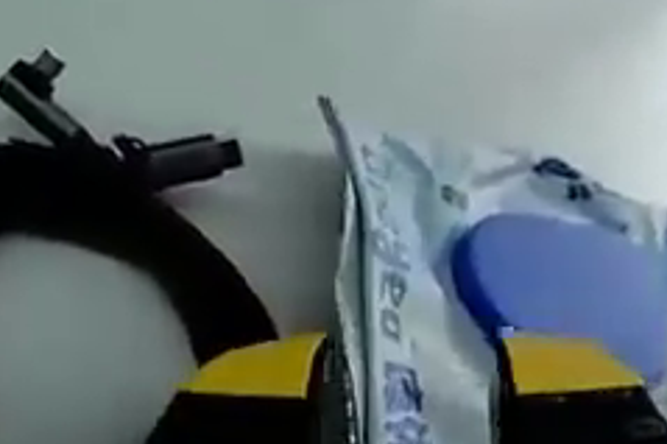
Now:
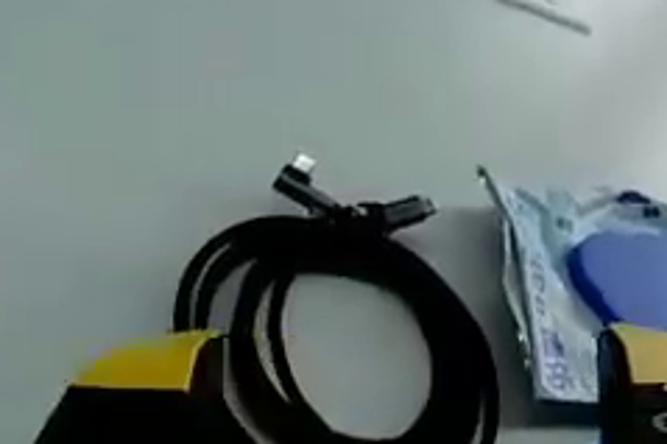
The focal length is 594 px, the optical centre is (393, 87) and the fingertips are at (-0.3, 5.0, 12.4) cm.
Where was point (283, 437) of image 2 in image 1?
out of view
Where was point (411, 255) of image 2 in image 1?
[190, 228]
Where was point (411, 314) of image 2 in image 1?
[178, 316]
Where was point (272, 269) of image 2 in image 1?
out of view
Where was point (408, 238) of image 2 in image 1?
[191, 200]
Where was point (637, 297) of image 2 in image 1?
[548, 314]
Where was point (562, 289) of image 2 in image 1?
[438, 297]
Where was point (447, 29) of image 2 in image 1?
out of view
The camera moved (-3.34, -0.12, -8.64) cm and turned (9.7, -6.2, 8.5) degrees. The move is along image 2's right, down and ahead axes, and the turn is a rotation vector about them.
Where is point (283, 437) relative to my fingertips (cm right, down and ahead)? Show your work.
In image 1: out of view, so can't triangulate
Depth ≈ 15.3 cm
Right of the camera ≈ -3.3 cm
Down from the camera ≈ 10.4 cm
Offset = (right, down, depth) - fingertips = (-3.3, 10.4, 15.3) - (-0.3, 5.0, 12.4) = (-3.0, 5.4, 2.9) cm
Is that point where the fingertips would close? no
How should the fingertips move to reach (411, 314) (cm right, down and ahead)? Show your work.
In image 1: (178, 316)
Lens distortion: large, but it mostly cancels out here
Without the rotation = (178, 316) rotated by (-9.7, 6.2, -8.5) degrees = (278, 458)
Disparity in y = 458 - 314 = 144 px
Pixels from centre = 458 - 87 = 371 px
Depth = (focal length * move down - pixels from centre * move ahead) / disparity = (594 * (-0.12) - 371 * (-8.64)) / 144 = (-71.28 - (-3205.44)) / 144 = 3134.16 / 144 = 21.8 cm
Right of the camera ≈ 0.7 cm
Down from the camera ≈ 8.7 cm
Offset = (right, down, depth) - fingertips = (0.7, 8.7, 21.8) - (-0.3, 5.0, 12.4) = (1.0, 3.7, 9.4) cm
Is that point where the fingertips would close? no
